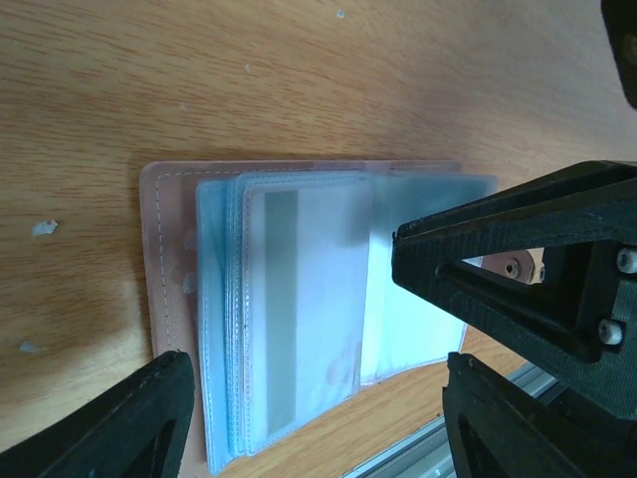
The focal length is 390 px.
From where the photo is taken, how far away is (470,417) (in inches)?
3.07

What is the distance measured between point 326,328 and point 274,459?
6.3cm

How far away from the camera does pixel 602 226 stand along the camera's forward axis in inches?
3.89

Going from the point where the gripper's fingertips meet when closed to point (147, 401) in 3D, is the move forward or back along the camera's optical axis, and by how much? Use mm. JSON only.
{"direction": "back", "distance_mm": 24}

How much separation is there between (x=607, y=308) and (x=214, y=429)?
0.394 feet

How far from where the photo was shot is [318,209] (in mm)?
130

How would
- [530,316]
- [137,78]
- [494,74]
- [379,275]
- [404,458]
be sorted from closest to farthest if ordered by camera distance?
1. [137,78]
2. [530,316]
3. [379,275]
4. [494,74]
5. [404,458]

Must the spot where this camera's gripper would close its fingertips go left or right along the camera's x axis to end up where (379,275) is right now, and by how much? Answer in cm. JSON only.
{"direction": "right", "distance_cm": 2.6}

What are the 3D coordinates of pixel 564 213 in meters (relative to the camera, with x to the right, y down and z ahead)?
(0.067, -0.006, 0.103)

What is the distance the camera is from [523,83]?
233 mm

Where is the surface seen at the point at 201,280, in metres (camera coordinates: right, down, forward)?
(-0.032, 0.012, 0.109)

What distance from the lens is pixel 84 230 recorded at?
97 millimetres

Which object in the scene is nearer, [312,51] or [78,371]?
[78,371]

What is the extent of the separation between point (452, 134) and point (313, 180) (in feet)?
0.338

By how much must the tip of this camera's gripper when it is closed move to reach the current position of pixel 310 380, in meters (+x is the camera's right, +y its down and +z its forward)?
(-0.003, 0.020, 0.049)

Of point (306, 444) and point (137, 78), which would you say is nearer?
point (137, 78)

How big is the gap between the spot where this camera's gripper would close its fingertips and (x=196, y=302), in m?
0.042

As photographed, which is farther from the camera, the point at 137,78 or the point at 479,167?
the point at 479,167

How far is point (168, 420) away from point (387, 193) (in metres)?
0.110

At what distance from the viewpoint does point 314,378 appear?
0.477 ft

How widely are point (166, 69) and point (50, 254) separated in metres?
0.055

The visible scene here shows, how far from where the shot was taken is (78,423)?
0.061 m

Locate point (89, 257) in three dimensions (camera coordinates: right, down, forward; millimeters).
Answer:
(-58, 5, 99)

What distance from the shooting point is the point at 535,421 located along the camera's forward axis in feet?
0.202

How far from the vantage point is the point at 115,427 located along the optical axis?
0.062 meters

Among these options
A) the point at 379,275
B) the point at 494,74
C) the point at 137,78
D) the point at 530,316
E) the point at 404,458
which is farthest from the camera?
the point at 404,458

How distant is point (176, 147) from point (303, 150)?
0.148ft
